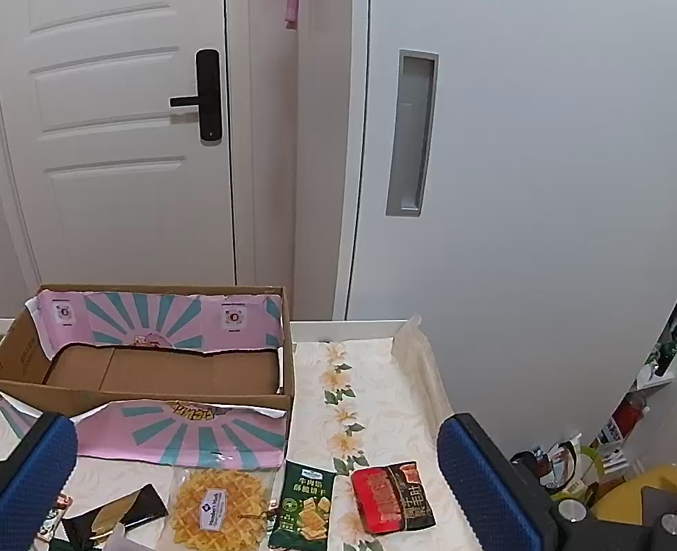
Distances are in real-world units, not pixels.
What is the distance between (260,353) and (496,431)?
589 millimetres

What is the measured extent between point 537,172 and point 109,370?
2.020ft

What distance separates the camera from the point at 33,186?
3.673ft

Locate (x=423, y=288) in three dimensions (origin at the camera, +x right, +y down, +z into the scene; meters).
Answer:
(0.120, 0.017, 0.589)

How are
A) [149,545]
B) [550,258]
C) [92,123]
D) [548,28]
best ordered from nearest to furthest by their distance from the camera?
1. [149,545]
2. [548,28]
3. [550,258]
4. [92,123]

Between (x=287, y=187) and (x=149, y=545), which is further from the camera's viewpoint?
(x=287, y=187)

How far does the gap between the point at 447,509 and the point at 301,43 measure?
848 millimetres

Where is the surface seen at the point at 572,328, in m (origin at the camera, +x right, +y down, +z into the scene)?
(0.439, 0.088, 0.702)

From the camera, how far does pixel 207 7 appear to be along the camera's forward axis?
973 mm

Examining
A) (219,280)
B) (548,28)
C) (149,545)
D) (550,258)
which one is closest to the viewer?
(149,545)

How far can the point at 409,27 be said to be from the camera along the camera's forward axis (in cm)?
40.5

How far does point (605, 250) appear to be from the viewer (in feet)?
2.044

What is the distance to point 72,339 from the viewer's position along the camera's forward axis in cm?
47.6

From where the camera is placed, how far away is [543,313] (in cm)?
66.3

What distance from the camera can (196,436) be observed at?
362 mm

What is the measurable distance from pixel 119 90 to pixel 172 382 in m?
0.983

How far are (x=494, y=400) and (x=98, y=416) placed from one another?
0.690m

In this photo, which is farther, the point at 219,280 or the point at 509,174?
the point at 219,280

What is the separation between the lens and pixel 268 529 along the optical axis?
0.330m

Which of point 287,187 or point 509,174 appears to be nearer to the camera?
point 509,174

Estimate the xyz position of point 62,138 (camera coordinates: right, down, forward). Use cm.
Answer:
(-83.1, -44.4, 107.4)

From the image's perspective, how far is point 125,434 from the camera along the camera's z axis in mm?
351

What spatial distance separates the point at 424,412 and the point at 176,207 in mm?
1071
